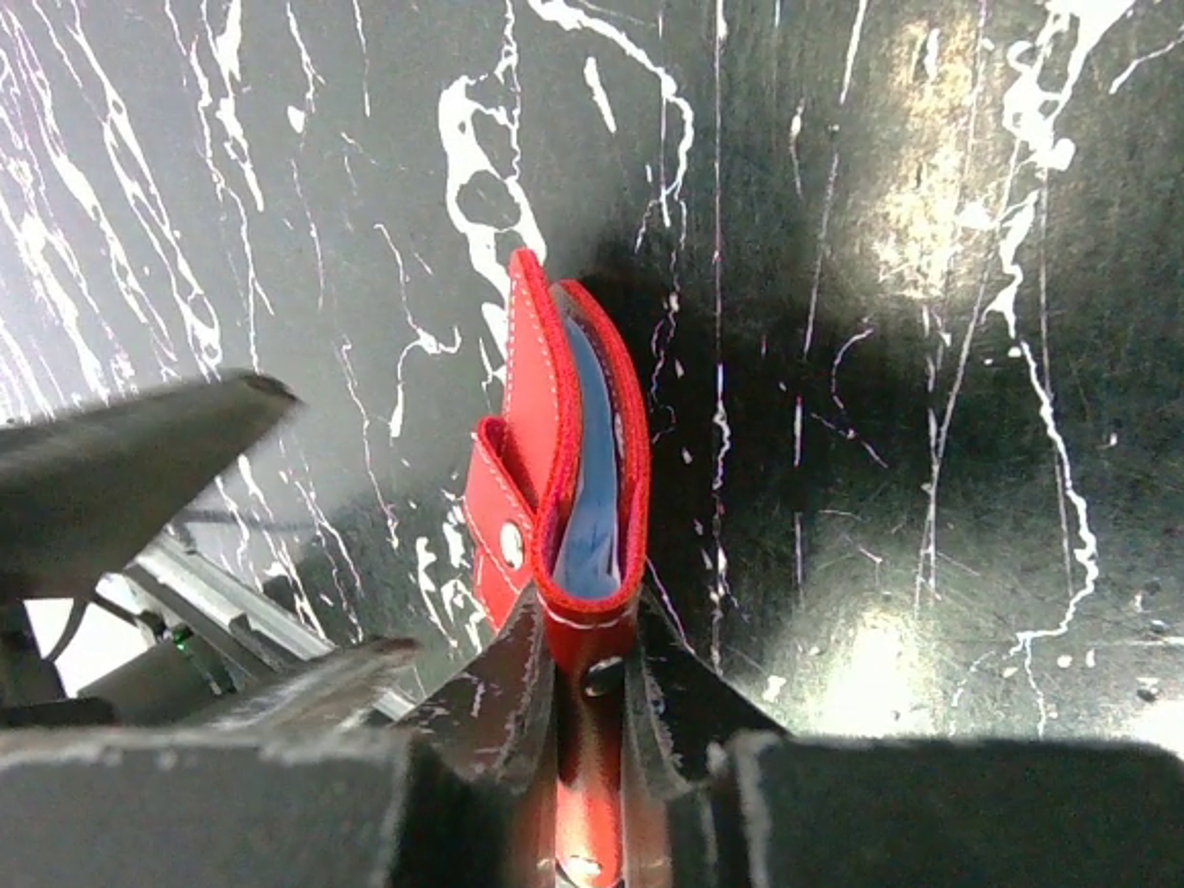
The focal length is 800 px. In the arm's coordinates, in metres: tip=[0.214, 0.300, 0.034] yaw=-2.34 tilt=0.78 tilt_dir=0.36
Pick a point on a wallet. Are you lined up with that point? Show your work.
Wallet: pixel (558, 495)
Spot straight below the gripper: (670, 548)
Error right in the picture ≈ 0.009 m, after correcting for the viewing angle (in raw pixels, the point is left of the landing spot)
Error up in the picture ≈ 0.037 m
Picture right, in the arm's axes = (cos(yaw), sin(yaw)) = (cos(-2.34), sin(-2.34)) = (-0.696, -0.718)
Picture up, in the arm's axes = (-sin(yaw), cos(yaw)) = (0.718, -0.696)
Move = error right × picture right + error up × picture up = 0.009 × (-0.696, -0.718) + 0.037 × (0.718, -0.696) = (0.020, -0.032) m
Target = tip + move = (0.214, 0.300) + (0.020, -0.032) = (0.234, 0.268) m
Length of the move = √(0.020² + (-0.032)²) = 0.038 m
Lined up (within 0.02 m)? 0.038 ≥ 0.02, so no
